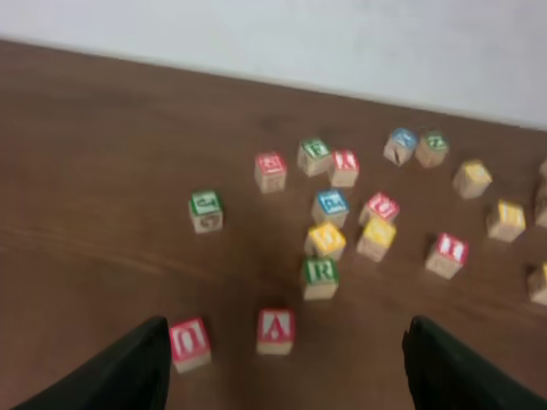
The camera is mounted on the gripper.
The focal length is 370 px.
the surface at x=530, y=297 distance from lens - 395 millimeters.
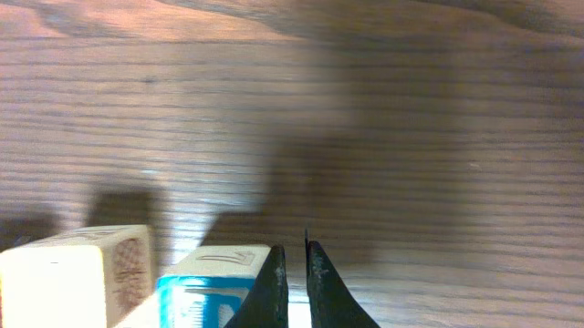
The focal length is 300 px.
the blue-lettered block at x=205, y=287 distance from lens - 83 millimeters.
